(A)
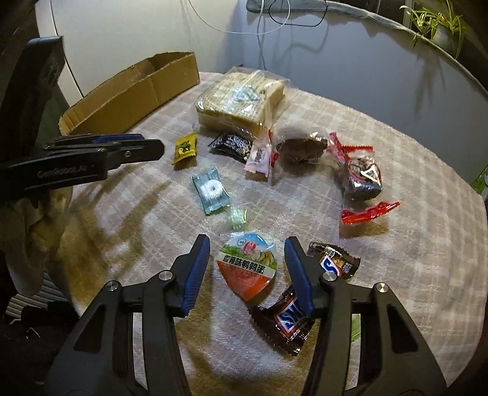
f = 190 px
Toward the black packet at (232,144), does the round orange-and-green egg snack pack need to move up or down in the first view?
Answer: up
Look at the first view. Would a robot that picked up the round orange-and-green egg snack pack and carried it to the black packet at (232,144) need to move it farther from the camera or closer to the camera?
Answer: farther
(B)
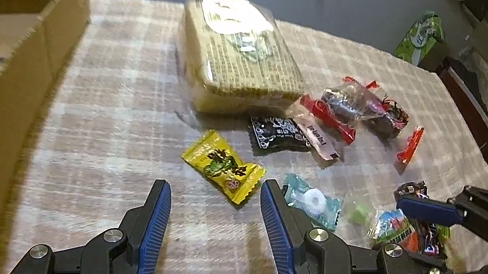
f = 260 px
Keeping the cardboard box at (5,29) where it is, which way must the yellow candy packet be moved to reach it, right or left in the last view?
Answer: left
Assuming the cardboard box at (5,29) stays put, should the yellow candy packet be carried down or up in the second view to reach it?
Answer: up
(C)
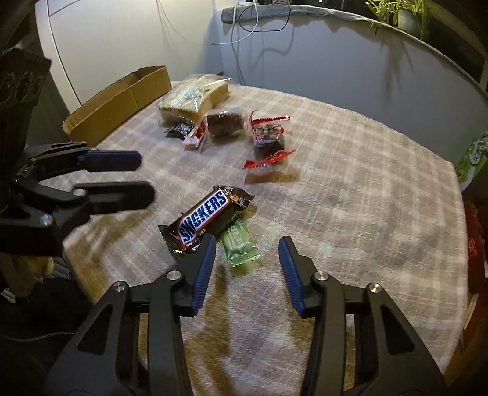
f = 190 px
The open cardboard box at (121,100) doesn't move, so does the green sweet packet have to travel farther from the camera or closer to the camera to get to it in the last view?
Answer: farther
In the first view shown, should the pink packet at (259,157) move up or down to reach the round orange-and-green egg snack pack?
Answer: down
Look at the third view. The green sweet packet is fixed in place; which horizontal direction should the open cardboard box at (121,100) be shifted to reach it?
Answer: right
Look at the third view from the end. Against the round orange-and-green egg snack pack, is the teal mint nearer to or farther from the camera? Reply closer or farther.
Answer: farther
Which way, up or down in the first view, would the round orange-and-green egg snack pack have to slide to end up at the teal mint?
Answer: up
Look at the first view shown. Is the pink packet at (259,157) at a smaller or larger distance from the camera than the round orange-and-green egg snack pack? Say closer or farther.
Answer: farther
